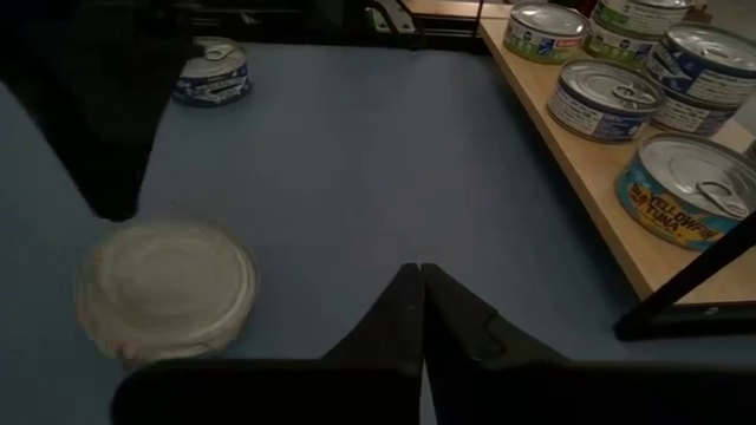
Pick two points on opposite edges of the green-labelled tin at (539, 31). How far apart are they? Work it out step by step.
True span: about 7.7 cm
Edges: (509, 23), (581, 42)
Span in pixels = sqrt((581 - 509)^2 + (42 - 23)^2) = 74 px
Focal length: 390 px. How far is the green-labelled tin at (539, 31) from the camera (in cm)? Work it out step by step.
Distance from the camera = focal length * true span / span in pixels = 390 * 7.7 / 74 = 40.6 cm
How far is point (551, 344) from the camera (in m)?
0.24
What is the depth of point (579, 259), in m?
0.29
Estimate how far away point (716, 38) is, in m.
0.32
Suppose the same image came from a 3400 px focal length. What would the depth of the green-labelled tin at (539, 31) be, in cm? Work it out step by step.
Distance from the camera = focal length * true span / span in pixels = 3400 * 7.7 / 74 = 353.8 cm
